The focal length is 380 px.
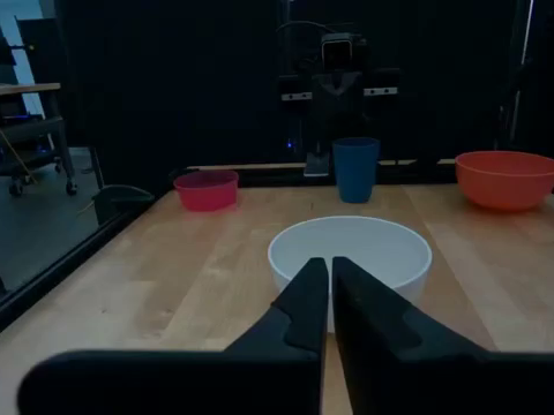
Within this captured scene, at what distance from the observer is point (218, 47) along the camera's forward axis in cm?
117.8

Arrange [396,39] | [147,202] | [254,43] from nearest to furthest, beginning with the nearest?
[147,202] < [396,39] < [254,43]

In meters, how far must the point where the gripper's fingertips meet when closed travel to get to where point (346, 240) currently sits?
0.29

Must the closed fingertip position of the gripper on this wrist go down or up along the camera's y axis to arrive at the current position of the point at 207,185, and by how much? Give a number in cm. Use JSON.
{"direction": "up", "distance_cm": 6.4}

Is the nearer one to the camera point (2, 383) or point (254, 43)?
point (2, 383)

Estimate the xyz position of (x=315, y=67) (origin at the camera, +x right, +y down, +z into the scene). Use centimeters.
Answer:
(6.3, -22.5, 59.9)

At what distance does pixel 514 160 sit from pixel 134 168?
49.46 inches

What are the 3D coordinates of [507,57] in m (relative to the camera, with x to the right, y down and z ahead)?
(0.615, -0.402, 0.968)

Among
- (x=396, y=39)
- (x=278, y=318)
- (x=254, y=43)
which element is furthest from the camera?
(x=254, y=43)

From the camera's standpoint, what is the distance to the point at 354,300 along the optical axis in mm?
78

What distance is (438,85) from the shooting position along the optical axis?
3.351ft

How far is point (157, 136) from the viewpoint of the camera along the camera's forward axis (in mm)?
1355

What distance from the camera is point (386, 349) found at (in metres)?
0.06

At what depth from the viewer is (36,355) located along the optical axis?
35.2 cm

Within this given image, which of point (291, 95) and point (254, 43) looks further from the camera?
point (254, 43)

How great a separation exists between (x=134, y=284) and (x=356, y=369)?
1.398ft

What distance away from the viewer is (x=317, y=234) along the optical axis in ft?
1.31

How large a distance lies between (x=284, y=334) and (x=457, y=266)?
0.43m

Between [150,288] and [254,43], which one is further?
[254,43]

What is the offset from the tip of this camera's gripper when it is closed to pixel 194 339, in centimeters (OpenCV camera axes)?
(-9.2, 10.5, 24.7)

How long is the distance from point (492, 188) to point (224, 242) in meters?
0.41

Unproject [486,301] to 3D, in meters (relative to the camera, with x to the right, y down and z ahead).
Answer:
(0.215, 0.097, 0.372)

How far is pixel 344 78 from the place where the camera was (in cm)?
53.5

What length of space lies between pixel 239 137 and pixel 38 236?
196.2cm

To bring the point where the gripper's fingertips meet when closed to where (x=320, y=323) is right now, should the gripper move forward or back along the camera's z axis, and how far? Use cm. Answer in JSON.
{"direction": "back", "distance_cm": 4.1}

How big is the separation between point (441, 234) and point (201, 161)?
99.3 cm

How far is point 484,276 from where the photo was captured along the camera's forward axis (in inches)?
16.30
